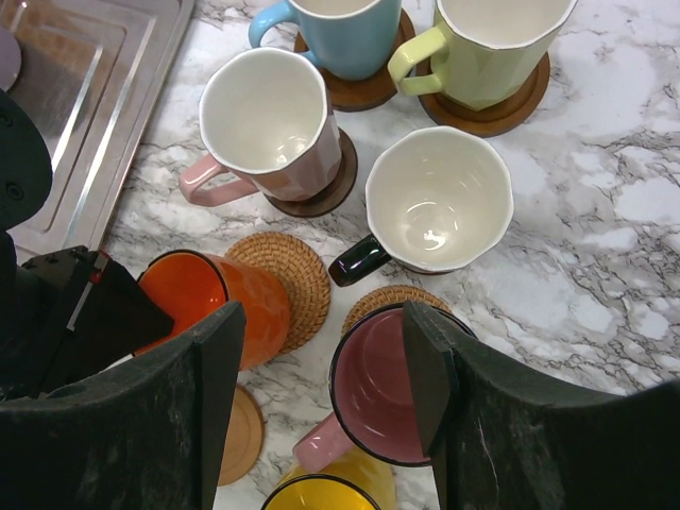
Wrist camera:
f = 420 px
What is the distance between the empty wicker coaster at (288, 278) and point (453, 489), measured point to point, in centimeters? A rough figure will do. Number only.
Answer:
28
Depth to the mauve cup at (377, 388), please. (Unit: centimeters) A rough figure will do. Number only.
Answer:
33
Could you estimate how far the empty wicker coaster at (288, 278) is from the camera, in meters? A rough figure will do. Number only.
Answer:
0.36
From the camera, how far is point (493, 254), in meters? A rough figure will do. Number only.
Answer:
0.35
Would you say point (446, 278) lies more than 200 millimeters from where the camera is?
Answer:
yes
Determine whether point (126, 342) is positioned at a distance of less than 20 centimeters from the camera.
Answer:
no
